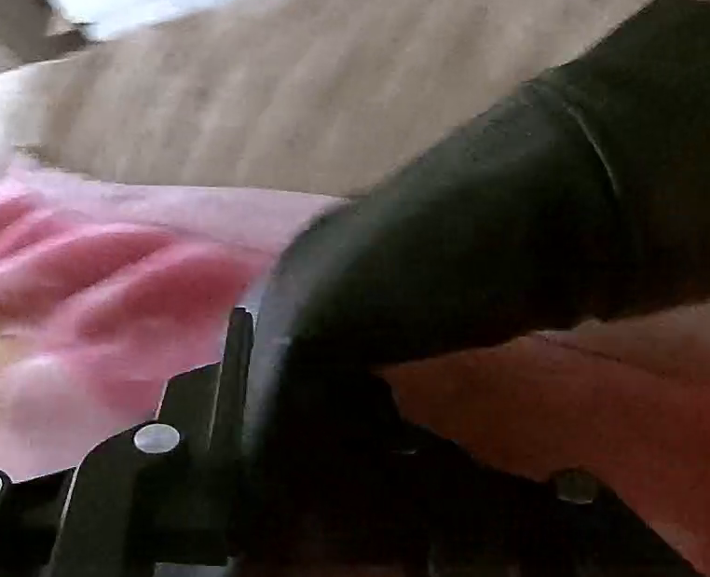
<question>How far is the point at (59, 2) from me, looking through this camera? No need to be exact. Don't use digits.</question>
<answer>one hundred seventy-six centimetres</answer>
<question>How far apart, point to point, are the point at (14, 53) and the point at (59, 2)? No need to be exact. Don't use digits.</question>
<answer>sixty-six centimetres</answer>
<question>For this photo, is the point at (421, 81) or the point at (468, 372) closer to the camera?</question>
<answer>the point at (468, 372)</answer>
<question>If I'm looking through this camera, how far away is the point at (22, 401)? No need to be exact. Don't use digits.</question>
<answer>thirty-two centimetres</answer>
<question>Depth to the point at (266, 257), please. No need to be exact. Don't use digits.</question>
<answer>twenty-seven centimetres</answer>
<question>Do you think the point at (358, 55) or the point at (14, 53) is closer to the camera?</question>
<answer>the point at (358, 55)</answer>
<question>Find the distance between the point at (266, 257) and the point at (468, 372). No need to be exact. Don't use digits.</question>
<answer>twelve centimetres</answer>
